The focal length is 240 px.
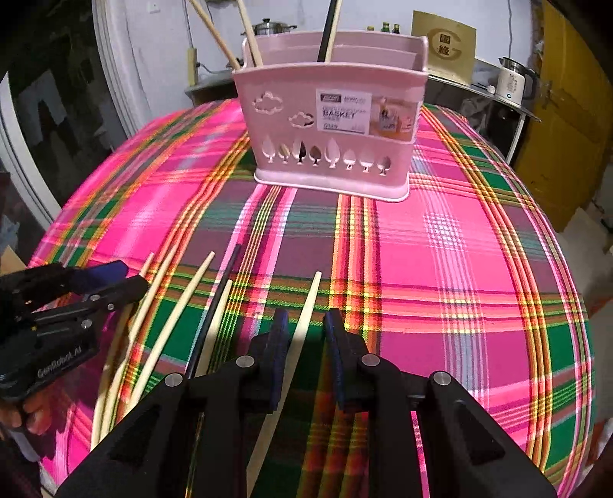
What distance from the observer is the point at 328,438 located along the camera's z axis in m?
0.09

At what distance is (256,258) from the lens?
15.9cm

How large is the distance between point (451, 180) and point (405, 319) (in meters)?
0.17

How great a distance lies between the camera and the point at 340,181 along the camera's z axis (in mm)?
191

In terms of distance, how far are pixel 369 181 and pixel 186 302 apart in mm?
166

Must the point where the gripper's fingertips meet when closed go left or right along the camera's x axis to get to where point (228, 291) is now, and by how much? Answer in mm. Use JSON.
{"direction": "left", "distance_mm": 50}

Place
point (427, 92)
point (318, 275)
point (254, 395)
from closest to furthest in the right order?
point (254, 395) < point (318, 275) < point (427, 92)

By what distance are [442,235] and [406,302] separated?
6.9cm

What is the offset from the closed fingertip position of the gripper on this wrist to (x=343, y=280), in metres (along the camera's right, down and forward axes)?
(0.022, -0.022, 0.013)

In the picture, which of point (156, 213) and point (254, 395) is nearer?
point (254, 395)

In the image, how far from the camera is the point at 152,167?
10.69 inches

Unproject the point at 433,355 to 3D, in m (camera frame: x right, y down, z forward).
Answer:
(0.071, 0.055, 0.109)

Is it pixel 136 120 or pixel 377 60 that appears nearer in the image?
pixel 377 60

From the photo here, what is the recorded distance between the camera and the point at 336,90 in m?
0.13

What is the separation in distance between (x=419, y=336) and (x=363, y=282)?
4.7 cm

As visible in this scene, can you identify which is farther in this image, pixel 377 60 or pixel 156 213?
pixel 156 213

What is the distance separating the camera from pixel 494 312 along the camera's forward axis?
11.7 cm

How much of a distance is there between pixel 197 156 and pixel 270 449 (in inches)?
12.61

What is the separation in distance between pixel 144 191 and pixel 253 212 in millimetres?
170

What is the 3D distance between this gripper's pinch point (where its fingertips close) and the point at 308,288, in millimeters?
22

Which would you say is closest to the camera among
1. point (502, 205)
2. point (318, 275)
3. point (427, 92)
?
point (318, 275)

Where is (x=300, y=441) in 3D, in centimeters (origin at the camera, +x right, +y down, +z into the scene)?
(-0.2, 9.0, 8.9)

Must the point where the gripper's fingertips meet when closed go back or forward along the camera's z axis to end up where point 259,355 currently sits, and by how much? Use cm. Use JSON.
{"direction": "back", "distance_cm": 4.4}

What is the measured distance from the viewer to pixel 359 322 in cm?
12.5

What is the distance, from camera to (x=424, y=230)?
0.533 ft

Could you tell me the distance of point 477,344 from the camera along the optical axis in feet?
0.35

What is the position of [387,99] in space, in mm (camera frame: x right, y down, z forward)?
(54, -103, 122)
